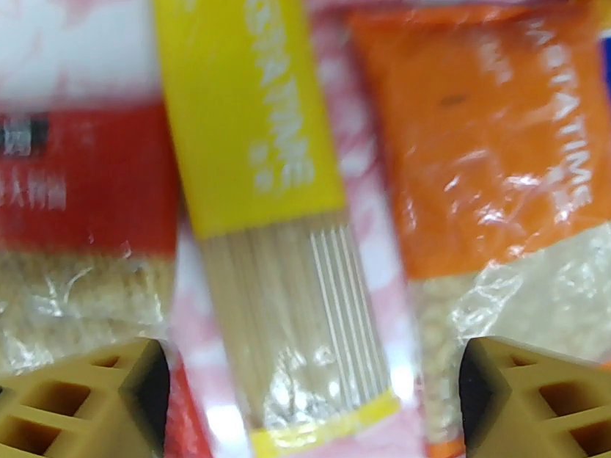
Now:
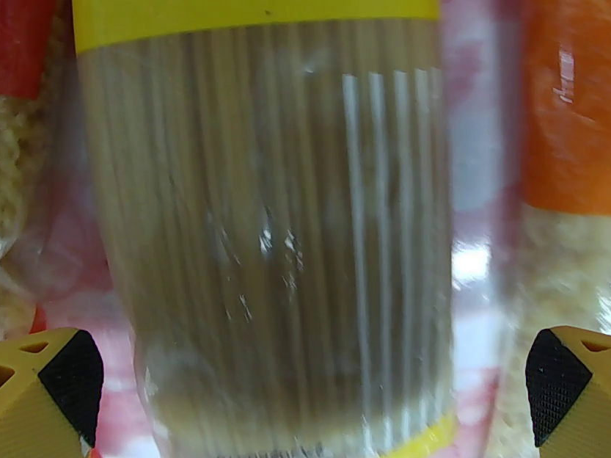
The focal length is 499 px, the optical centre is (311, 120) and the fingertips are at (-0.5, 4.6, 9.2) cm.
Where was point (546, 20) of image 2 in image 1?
[399, 193]
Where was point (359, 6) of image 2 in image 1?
[309, 211]
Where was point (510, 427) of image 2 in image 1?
[434, 401]
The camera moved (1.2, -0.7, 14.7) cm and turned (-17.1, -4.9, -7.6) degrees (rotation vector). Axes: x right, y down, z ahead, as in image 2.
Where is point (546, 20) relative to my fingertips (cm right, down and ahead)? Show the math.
Same point in image 1: (399, 193)
Lens distortion: too large to triangulate
Depth by eye ≈ 10.7 cm
Right of the camera ≈ 5.6 cm
Down from the camera ≈ -2.4 cm
From the fingertips = (right, down, depth) - fingertips = (5.6, -2.4, 10.7) - (-0.5, 4.6, 9.2) = (6.1, -7.0, 1.5) cm
If I closed now, would that point be between the fingertips? no
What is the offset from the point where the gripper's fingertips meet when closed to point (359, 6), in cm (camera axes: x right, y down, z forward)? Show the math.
Same point in image 1: (309, 211)
Lens distortion: small
Corrected for the turn = (309, 211) rotated by (17.1, 4.9, 7.6) degrees = (350, 63)
Disparity in y = 63 - 6 = 57 px
Pixels from centre = 63 - 120 = -57 px
Depth = (focal length · move down - pixels from centre · move ahead) / disparity = (499 · (-0.7) - (-57) · 14.7) / 57 = (-349.3 - (-837.9)) / 57 = 488.6 / 57 = 8.6 cm
Right of the camera = (x - centre x) · depth / focal length = (359 - 311) · 8.6 / 499 = 0.8 cm
Down from the camera = (y - centre y) · depth / focal length = (6 - 120) · 8.6 / 499 = -2.0 cm
From the fingertips = (right, down, depth) - fingertips = (0.8, -2.0, 8.6) - (-0.5, 4.6, 9.2) = (1.3, -6.6, -0.6) cm
If I closed now, would that point be between the fingertips? no
